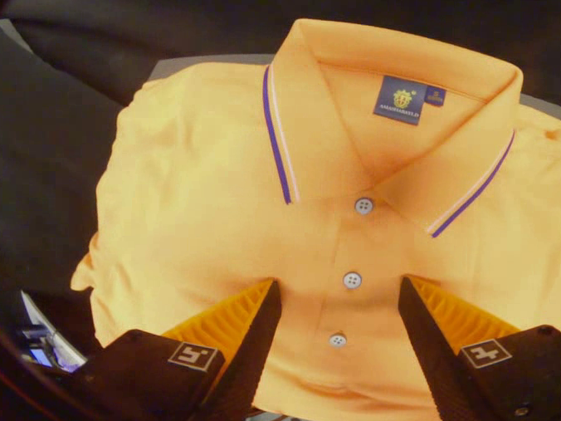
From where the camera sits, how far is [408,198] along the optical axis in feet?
0.437

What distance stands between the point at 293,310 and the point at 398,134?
0.431ft

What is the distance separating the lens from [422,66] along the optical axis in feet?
0.412

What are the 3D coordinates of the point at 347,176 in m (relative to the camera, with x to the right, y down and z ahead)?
(0.037, -0.022, 0.147)

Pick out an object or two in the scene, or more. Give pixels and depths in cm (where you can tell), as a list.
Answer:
- small round screw (523, 409)
- small square marker (193, 354): 7.6 cm

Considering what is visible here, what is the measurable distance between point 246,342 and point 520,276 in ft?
0.517

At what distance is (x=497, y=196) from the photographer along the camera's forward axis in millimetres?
125

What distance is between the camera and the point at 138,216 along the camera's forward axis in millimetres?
179

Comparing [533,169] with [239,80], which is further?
[239,80]

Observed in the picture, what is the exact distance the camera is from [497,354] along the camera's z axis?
0.053 m

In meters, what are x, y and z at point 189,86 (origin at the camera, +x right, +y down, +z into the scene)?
(-0.075, -0.103, 0.180)

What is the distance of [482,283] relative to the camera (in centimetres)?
12.0

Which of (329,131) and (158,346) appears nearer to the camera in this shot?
(158,346)

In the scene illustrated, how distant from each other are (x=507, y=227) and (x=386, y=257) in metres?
0.081

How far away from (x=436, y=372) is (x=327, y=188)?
11.9 centimetres

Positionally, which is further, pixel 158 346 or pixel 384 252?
pixel 384 252

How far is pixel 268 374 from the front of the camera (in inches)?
5.64

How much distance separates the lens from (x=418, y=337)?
0.099m
